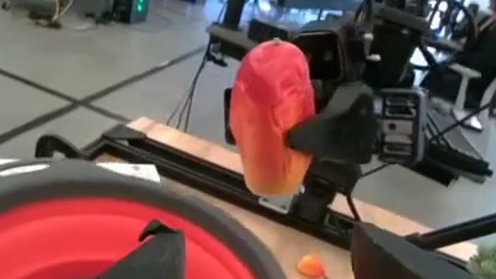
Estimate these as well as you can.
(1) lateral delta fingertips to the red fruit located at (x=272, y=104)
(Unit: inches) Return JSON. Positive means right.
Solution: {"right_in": 0.8}
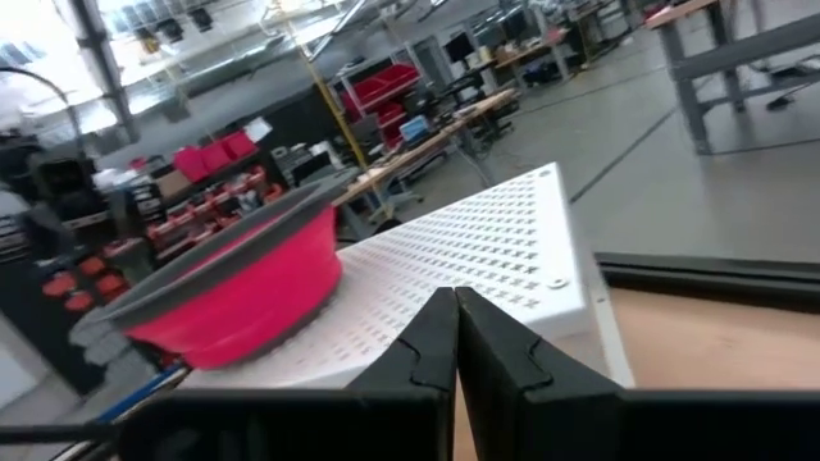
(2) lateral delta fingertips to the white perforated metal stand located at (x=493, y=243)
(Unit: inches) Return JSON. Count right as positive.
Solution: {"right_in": 1.7}
